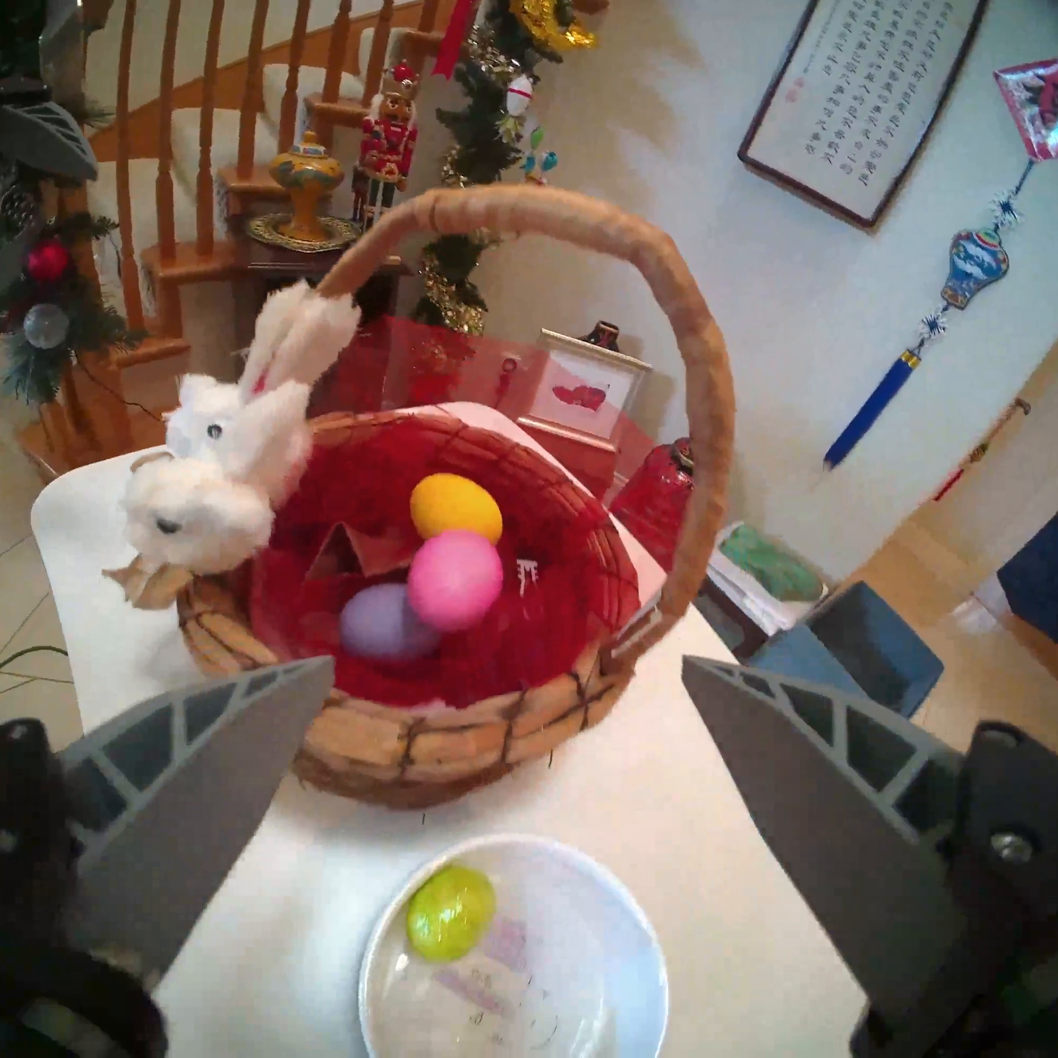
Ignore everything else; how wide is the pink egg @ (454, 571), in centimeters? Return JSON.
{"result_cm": 3.9}
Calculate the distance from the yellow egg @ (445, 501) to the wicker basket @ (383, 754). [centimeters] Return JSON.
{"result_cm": 12.1}
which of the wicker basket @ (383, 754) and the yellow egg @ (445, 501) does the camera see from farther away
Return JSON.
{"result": "yellow egg"}
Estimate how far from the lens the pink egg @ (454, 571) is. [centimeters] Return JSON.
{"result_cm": 21.2}
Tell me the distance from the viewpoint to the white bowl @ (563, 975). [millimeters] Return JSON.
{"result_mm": 228}
